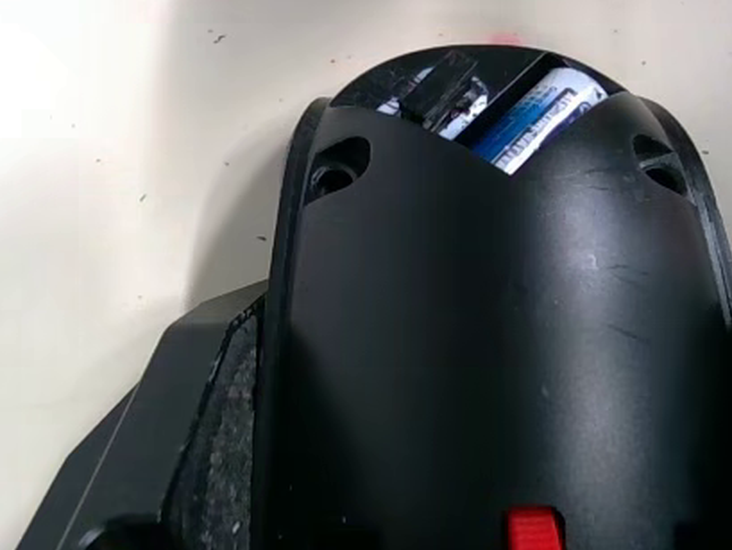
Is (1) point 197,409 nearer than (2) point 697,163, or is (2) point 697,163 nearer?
(1) point 197,409

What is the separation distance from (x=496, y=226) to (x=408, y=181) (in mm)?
12

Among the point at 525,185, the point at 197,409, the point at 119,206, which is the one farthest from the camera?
the point at 119,206

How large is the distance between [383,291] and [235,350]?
0.68 inches

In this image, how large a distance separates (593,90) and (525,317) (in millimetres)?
40

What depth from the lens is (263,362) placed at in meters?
0.080

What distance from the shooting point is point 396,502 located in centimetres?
7.1

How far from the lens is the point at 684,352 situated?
0.077m

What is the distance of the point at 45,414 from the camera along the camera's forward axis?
10.0 centimetres

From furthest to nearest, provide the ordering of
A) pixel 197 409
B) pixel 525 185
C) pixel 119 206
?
1. pixel 119 206
2. pixel 525 185
3. pixel 197 409

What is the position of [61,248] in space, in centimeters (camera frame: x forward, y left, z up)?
(11.1, 4.6, 0.4)

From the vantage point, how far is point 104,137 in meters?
0.121

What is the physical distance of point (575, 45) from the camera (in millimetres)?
127

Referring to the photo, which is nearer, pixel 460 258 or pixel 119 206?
pixel 460 258

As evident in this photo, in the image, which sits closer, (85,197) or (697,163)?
(697,163)

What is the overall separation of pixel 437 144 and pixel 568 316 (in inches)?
1.08

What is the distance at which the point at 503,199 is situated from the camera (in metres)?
0.084

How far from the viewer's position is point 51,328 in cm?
10.5

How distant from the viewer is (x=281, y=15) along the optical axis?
13.3 cm

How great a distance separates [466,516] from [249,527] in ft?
0.071

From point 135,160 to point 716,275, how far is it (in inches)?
3.55

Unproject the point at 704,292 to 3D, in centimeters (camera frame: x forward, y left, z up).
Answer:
(8.1, -4.0, -0.2)

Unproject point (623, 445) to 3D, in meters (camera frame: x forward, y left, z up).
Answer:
(0.072, -0.026, -0.017)
